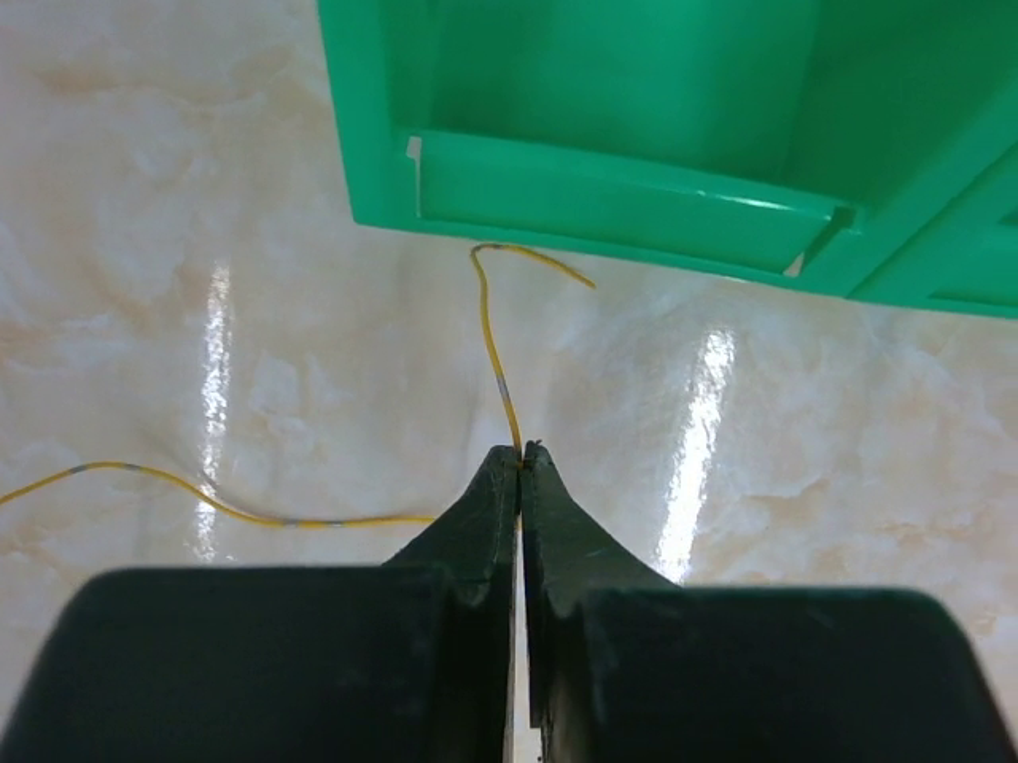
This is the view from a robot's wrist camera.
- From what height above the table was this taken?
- It's 0.177 m up.
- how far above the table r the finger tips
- The drop is 0.035 m.
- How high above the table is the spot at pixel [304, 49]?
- It's 0.000 m up.
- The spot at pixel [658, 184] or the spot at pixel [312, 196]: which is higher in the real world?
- The spot at pixel [658, 184] is higher.
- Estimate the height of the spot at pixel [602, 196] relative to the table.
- Its height is 0.041 m.
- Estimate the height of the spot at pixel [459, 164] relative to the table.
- Its height is 0.044 m.
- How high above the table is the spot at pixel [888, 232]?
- Its height is 0.049 m.
